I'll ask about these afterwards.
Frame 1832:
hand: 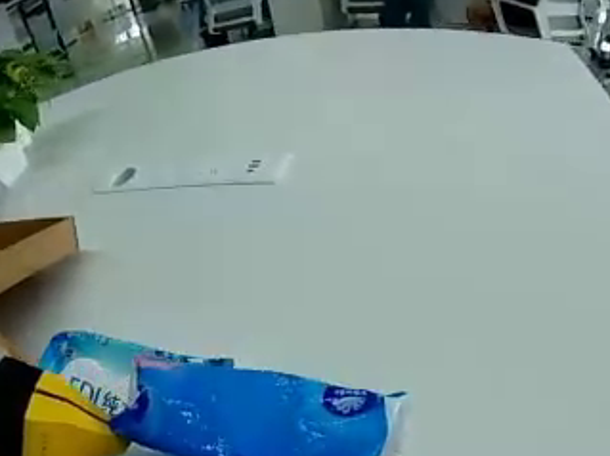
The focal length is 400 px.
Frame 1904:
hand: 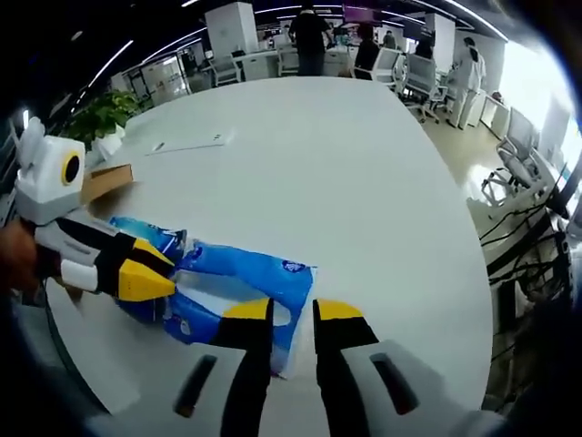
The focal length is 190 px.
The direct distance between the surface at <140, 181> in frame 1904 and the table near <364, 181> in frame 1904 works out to 46.3 centimeters.
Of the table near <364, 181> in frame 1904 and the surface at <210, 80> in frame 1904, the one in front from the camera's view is the table near <364, 181> in frame 1904.
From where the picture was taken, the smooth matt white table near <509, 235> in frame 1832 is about 31.2 centimeters away.
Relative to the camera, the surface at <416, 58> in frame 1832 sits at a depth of 66.5 centimeters.
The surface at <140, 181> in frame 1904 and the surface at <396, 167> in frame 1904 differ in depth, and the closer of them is the surface at <396, 167> in frame 1904.
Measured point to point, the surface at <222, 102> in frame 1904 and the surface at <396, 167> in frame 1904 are 62.0 centimeters apart.
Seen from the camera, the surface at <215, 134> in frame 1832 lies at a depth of 56.3 centimeters.
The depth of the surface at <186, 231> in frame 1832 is 40.5 centimeters.
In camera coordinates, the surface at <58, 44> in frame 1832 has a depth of 464.6 centimeters.
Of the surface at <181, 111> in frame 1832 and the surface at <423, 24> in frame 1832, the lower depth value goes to the surface at <181, 111> in frame 1832.
